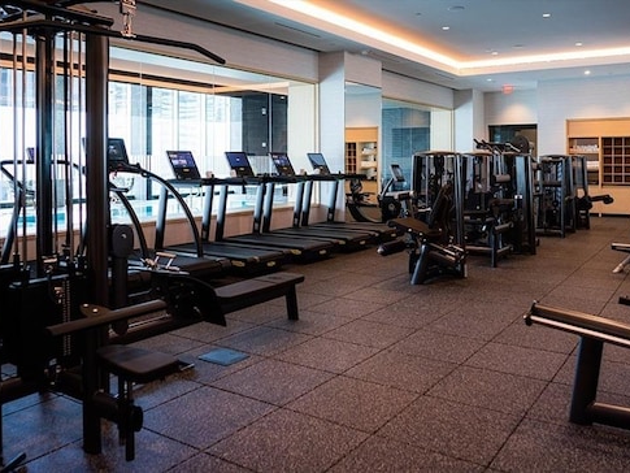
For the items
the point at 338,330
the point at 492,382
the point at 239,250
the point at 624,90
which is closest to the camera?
the point at 492,382

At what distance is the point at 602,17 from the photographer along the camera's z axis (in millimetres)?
9121

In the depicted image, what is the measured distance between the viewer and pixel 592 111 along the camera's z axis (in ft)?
45.1

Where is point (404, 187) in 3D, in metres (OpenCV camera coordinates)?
(2.00, -1.08, 13.68)

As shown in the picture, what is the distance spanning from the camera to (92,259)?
2800mm

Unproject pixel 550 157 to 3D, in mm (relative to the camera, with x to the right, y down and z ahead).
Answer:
(4063, -1358, 10536)

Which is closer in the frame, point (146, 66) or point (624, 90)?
point (146, 66)

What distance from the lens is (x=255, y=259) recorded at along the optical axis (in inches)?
259

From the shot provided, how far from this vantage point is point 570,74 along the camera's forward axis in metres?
13.2

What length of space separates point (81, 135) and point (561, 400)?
2807 mm

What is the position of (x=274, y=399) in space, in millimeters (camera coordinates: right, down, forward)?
(-208, 844, 3204)

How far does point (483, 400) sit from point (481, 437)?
44 cm

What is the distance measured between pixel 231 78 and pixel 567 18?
16.7ft

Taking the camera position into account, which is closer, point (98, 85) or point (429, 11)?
point (98, 85)

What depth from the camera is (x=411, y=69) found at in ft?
40.3

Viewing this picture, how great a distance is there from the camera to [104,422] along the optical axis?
296cm

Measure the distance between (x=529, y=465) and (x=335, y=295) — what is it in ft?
11.1

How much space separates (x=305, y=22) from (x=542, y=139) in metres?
8.20

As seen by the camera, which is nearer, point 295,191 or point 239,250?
point 239,250

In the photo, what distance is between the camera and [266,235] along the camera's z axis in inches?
329

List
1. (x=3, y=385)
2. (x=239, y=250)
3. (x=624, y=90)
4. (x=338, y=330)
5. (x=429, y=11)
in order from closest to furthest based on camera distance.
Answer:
(x=3, y=385), (x=338, y=330), (x=239, y=250), (x=429, y=11), (x=624, y=90)

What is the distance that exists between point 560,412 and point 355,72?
817 cm

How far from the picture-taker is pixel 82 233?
114 inches
